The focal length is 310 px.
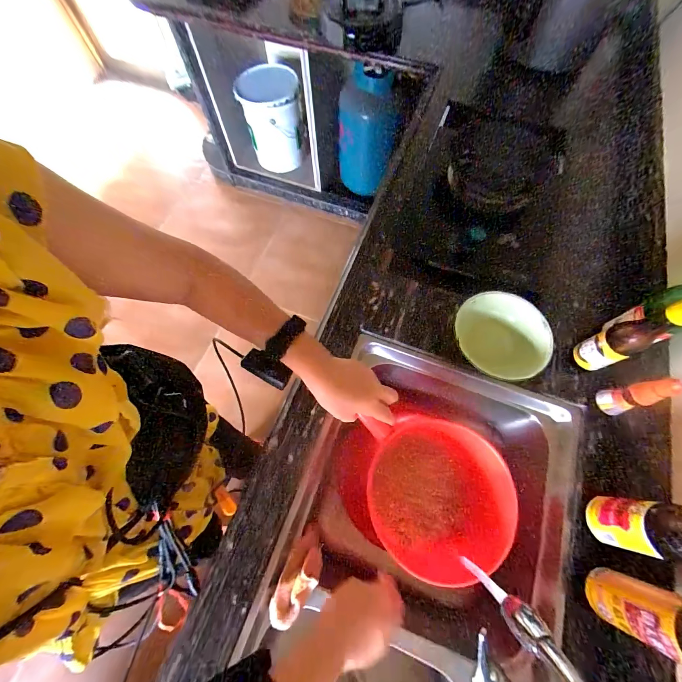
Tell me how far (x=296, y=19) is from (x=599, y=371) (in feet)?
4.77

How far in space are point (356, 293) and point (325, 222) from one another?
1.16 meters

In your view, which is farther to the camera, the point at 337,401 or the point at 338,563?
the point at 338,563

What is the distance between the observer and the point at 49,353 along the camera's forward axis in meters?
0.21

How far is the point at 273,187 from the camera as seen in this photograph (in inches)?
66.46

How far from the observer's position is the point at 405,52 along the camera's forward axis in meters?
0.99

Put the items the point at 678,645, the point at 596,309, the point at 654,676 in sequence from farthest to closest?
the point at 596,309, the point at 654,676, the point at 678,645

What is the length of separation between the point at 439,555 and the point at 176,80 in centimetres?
192.7

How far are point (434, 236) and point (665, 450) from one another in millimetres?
576

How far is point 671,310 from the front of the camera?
1.368 ft

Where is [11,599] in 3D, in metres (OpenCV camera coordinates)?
(-0.210, 0.165, 0.197)

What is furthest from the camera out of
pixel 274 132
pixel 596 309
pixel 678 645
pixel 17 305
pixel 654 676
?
pixel 274 132

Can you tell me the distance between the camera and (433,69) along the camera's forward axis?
952 millimetres

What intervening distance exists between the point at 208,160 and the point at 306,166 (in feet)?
2.08

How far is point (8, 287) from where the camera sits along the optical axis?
17.2 cm

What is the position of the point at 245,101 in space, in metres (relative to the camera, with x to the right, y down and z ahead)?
(-0.444, -1.110, 1.435)

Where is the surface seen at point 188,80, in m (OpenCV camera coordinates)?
(-0.638, -1.088, 1.293)

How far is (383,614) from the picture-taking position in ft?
1.35

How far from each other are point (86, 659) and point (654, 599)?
0.67 m

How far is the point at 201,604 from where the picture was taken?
1.483ft

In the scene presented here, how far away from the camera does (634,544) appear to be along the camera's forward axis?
1.329 feet

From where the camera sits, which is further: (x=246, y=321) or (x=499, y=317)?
(x=499, y=317)

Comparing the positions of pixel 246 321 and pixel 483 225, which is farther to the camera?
pixel 483 225
